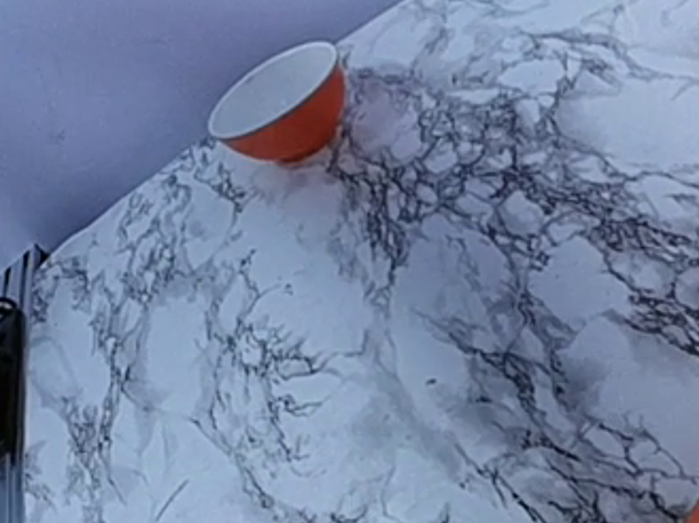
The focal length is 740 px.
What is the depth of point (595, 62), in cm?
45.7
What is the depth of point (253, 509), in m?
0.36
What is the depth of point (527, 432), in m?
0.31
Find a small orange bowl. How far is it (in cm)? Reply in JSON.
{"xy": [275, 122], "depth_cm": 50.4}
